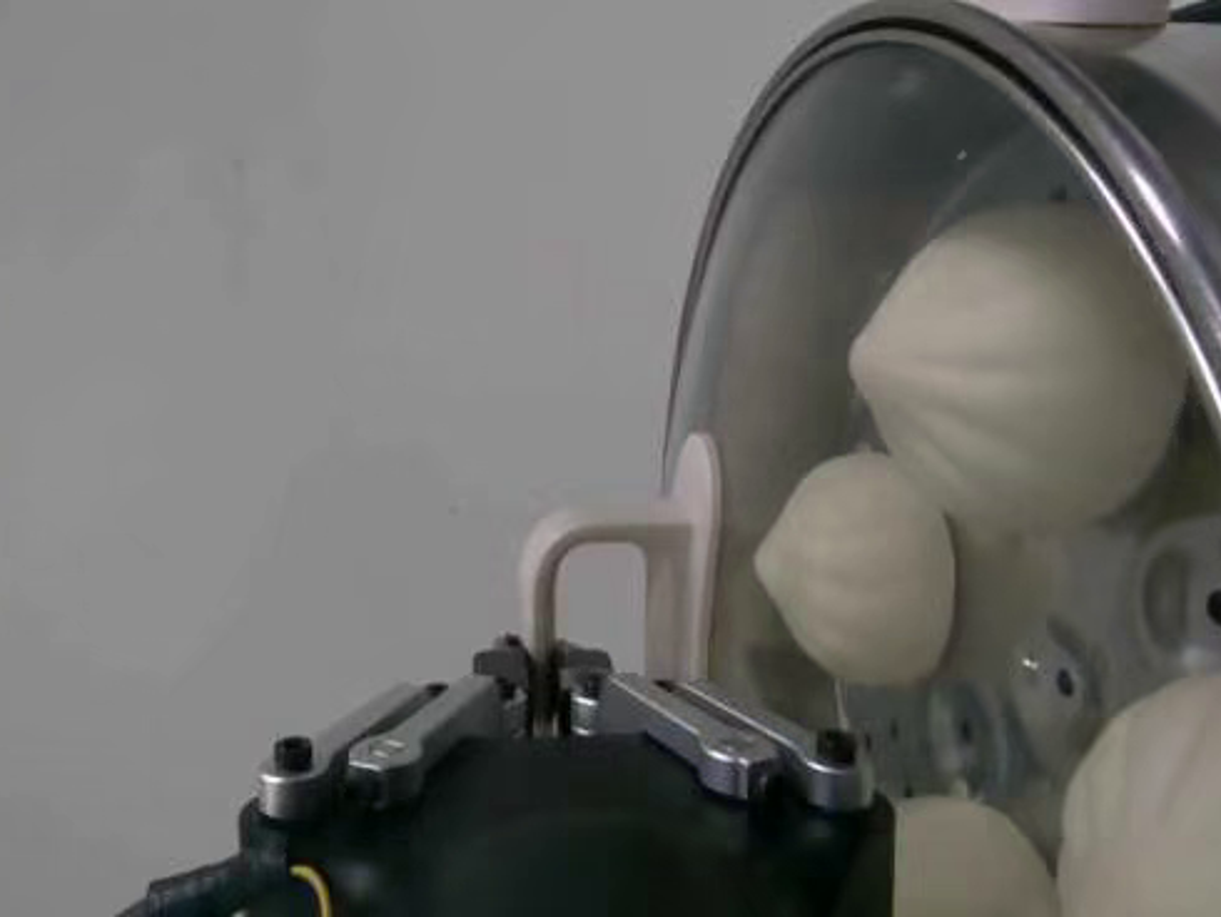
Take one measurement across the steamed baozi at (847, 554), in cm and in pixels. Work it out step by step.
Real size ≈ 6.6 cm
Opposite edges: (793, 494), (938, 655)
Size in the image = √((938 − 793)² + (655 − 494)²) = 217 px
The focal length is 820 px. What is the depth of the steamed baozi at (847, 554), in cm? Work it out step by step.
Depth = focal length × real size ÷ size in the image = 820 × 6.6 ÷ 217 = 24.9 cm
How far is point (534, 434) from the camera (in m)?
0.55
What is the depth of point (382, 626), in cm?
57.4
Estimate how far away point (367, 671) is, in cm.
58.0
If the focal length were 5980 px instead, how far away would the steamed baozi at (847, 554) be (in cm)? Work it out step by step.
Depth = focal length × real size ÷ size in the image = 5980 × 6.6 ÷ 217 = 181.9 cm
